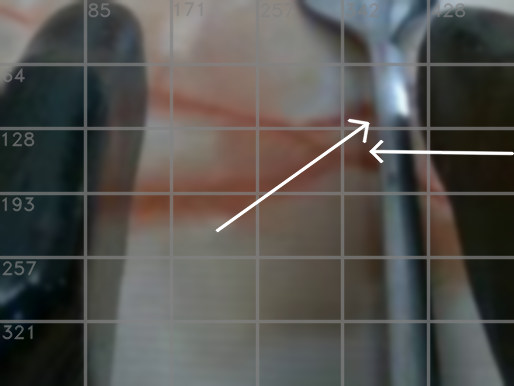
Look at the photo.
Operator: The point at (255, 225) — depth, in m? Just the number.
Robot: 0.107
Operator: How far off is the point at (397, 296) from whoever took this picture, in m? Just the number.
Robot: 0.100
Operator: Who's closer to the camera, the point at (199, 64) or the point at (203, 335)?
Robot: point at (203, 335)
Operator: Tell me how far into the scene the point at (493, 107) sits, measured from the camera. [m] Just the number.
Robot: 0.090
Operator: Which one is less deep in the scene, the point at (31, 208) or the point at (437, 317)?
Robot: point at (31, 208)
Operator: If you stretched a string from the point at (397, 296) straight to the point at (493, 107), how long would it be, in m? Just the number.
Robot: 0.025
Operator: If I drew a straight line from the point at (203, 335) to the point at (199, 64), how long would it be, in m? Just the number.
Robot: 0.042
